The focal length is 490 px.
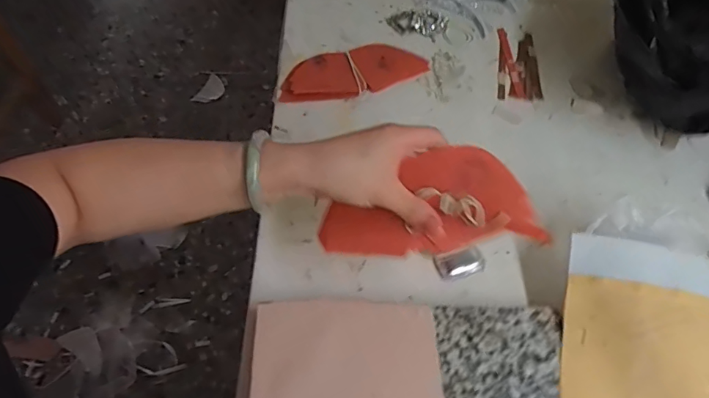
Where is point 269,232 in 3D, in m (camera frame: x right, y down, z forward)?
(-0.090, 0.035, 0.509)

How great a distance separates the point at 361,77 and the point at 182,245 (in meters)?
0.820

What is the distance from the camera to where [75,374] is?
105.4cm

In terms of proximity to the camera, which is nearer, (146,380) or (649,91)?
(649,91)

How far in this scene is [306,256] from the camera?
490 mm

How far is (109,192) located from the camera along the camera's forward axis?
36.6cm

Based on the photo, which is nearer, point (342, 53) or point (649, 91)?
point (649, 91)

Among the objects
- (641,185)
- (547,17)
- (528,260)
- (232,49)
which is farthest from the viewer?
(232,49)

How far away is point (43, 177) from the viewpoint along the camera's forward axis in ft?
1.159

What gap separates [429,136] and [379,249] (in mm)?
106

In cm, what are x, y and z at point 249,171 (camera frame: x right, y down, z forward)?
(-8.2, -2.1, 37.6)

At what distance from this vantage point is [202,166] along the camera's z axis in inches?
14.87

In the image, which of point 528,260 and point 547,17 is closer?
point 528,260

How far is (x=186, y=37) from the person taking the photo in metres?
1.708

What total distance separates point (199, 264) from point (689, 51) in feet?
3.523

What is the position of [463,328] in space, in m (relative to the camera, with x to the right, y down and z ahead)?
(0.097, 0.117, 0.442)

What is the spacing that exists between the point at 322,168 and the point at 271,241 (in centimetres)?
14.6

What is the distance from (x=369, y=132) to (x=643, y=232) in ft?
0.974

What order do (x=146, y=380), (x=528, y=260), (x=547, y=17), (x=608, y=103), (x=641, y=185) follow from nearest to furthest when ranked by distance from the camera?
1. (x=528, y=260)
2. (x=641, y=185)
3. (x=608, y=103)
4. (x=547, y=17)
5. (x=146, y=380)

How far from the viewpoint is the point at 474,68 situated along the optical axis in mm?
676

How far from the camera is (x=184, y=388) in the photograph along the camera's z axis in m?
1.060

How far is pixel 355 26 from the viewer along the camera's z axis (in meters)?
0.696

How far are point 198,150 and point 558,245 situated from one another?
381mm
